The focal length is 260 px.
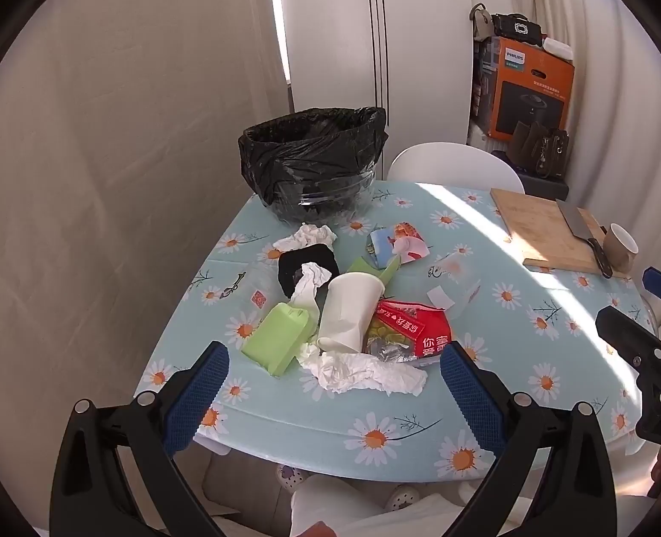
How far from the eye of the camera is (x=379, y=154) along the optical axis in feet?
1.387

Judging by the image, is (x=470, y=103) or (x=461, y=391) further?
(x=470, y=103)

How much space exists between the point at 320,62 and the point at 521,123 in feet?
3.373

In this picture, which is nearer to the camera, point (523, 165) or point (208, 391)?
point (208, 391)

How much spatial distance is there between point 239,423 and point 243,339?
0.119 meters

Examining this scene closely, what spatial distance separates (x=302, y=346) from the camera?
30.1 cm

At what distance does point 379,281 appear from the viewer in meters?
0.309

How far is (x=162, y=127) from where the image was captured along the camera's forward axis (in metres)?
0.491

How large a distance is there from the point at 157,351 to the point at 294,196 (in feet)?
1.083

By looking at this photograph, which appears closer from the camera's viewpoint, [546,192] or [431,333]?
[431,333]

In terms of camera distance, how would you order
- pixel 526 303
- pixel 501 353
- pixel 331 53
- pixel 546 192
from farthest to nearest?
pixel 331 53 → pixel 546 192 → pixel 526 303 → pixel 501 353

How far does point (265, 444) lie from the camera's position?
238 mm

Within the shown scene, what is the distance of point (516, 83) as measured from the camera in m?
0.712

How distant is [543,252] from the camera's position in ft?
1.232

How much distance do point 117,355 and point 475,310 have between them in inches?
27.50

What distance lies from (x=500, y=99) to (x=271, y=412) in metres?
1.347

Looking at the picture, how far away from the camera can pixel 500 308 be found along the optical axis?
330 millimetres

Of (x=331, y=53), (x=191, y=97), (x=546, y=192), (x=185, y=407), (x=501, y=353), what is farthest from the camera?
(x=331, y=53)

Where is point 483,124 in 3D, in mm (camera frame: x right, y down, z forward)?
(764, -726, 1013)

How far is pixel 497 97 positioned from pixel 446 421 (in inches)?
49.14

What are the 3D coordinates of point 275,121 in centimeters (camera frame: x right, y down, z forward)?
(-11.7, -31.0, 48.3)

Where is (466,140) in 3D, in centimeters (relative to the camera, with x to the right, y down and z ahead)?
(76.8, -73.1, 122.4)

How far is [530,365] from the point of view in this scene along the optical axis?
0.855 ft
